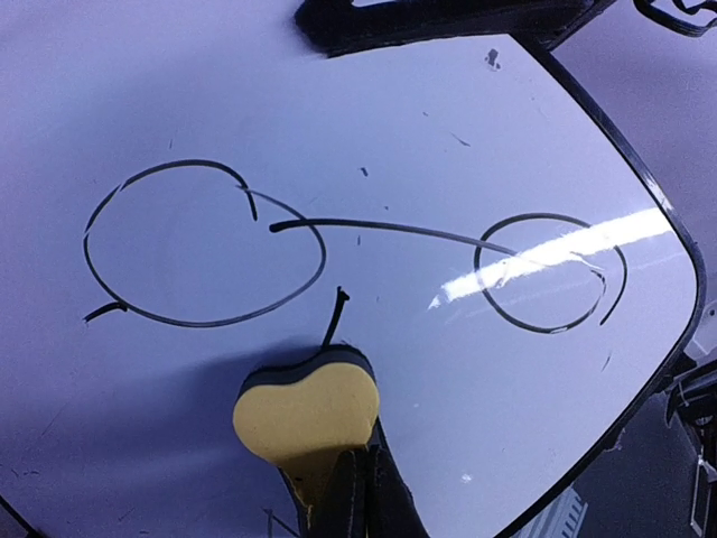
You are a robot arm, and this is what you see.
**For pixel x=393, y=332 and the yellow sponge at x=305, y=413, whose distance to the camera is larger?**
Pixel x=393, y=332.

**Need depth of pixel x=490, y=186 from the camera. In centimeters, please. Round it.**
About 10 centimeters.

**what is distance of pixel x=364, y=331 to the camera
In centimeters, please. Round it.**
About 11 centimeters.

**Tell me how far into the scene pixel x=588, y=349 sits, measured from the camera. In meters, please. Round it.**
About 0.11 meters.

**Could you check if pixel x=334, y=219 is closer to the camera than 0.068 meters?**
No.

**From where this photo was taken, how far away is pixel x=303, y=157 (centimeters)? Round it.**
About 10 centimeters.

